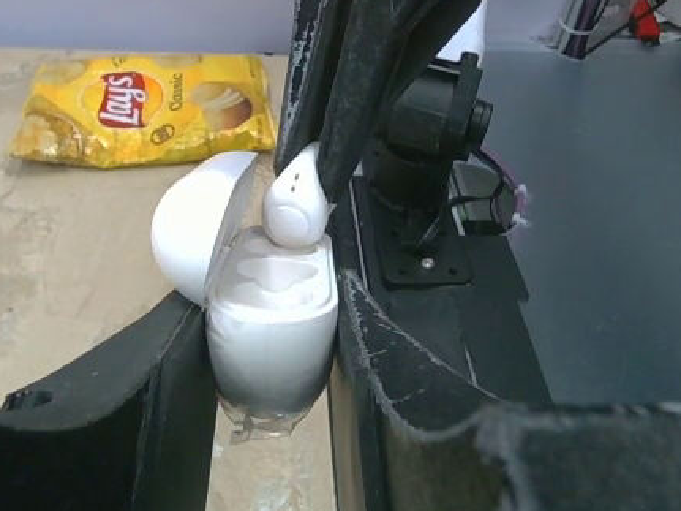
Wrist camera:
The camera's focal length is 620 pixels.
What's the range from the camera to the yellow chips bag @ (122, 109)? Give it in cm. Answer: about 59.8 cm
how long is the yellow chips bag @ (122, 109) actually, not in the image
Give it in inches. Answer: about 8.8 in
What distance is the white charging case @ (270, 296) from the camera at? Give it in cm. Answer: about 10.9 cm
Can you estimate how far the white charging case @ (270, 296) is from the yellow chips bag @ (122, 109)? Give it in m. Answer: about 0.526 m
